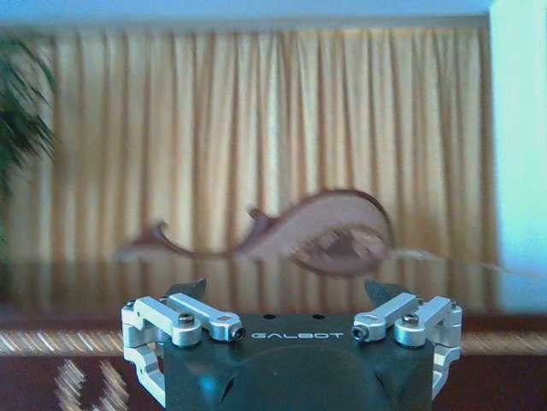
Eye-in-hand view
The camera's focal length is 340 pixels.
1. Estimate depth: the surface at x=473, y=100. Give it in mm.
Roughly 2500mm from the viewpoint.
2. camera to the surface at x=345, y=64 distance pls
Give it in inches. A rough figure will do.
Roughly 100in from the viewpoint.
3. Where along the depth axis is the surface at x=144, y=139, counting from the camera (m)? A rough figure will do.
2.50m, roughly.
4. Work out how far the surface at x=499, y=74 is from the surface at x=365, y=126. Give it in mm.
It comes to 865mm.
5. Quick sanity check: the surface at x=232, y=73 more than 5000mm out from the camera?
No.
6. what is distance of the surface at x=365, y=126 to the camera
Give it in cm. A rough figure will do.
251cm, roughly.
